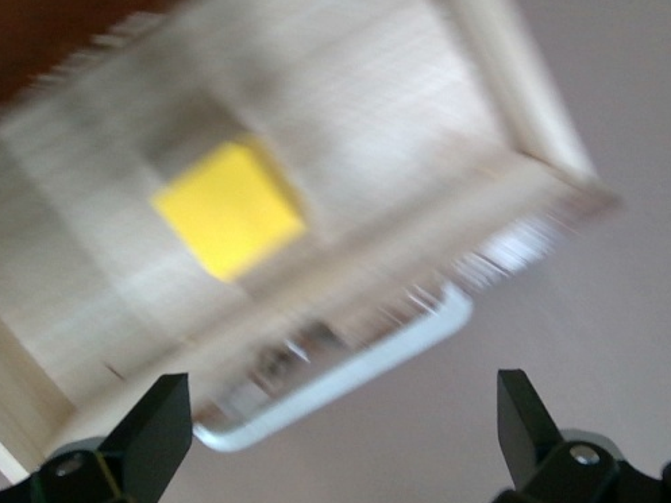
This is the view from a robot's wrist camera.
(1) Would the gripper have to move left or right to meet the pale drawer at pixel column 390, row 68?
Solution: Right.
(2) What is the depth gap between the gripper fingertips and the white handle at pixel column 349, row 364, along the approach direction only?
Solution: About 11.3 cm.
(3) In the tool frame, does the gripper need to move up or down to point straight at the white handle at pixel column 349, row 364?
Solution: Down.
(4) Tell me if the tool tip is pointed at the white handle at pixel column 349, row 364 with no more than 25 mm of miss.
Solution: No.
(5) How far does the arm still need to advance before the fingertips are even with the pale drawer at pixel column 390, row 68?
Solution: About 12.9 cm.
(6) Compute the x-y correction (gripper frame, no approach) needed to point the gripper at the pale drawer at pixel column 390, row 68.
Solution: Right 1.9 cm; up 11.1 cm.
